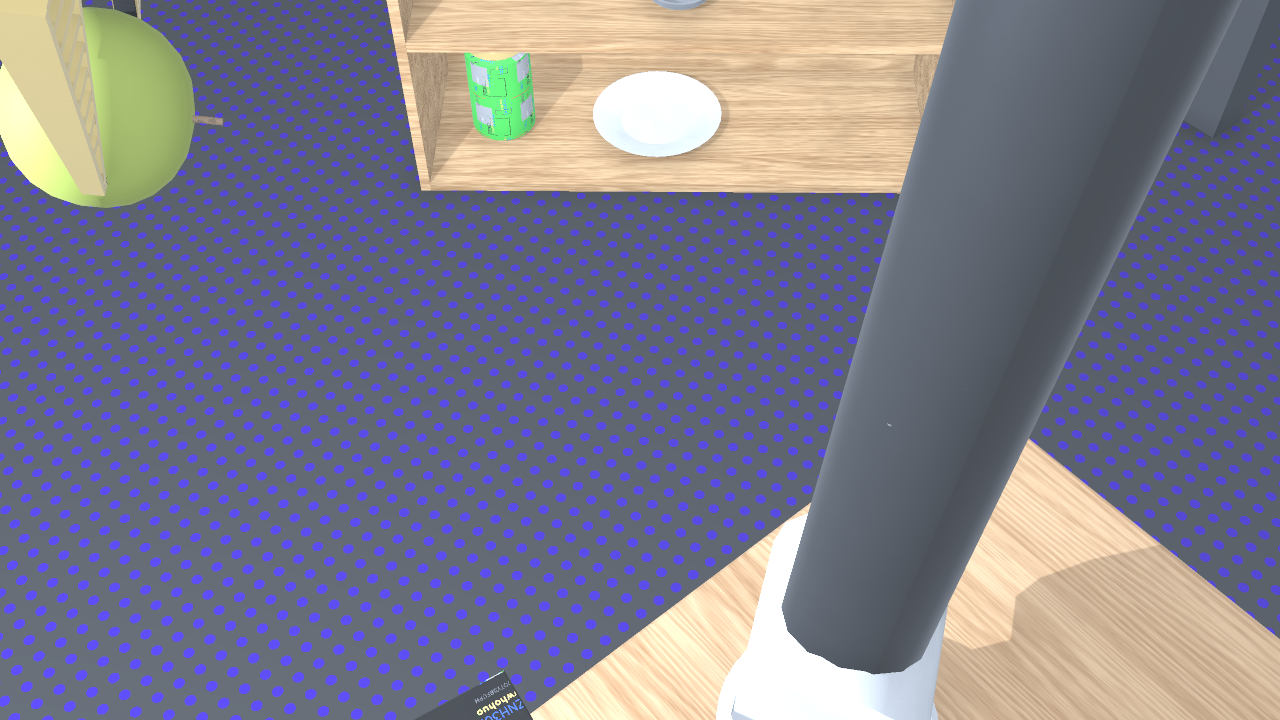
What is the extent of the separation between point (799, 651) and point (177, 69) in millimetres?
337

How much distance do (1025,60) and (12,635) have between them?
1382mm

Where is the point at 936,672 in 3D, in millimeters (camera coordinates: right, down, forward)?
(132, 139, 617)

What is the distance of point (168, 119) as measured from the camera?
46.6 centimetres

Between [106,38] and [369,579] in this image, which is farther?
[369,579]

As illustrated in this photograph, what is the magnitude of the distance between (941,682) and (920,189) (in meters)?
0.42

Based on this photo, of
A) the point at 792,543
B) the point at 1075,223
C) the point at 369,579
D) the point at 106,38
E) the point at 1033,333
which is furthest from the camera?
the point at 369,579

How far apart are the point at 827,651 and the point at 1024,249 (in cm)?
25.3

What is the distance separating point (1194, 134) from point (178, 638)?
1455mm

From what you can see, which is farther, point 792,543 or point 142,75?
point 792,543

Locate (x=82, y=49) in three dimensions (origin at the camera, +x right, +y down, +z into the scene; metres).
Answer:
(-0.160, -0.089, 0.397)

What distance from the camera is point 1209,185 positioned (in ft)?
6.04

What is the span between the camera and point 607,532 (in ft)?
4.96

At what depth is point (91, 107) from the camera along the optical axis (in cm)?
42.3

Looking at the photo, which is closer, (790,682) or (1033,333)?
(1033,333)

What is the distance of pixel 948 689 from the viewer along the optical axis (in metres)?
0.74

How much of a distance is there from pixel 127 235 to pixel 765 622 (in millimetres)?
1419

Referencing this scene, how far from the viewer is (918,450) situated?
45.3cm

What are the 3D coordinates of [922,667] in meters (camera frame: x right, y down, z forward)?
(0.122, 0.132, 0.597)

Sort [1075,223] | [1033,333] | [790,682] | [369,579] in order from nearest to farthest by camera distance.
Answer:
[1075,223]
[1033,333]
[790,682]
[369,579]

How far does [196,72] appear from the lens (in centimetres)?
200.9

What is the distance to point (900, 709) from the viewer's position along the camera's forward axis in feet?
1.89

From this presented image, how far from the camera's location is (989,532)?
31.42 inches
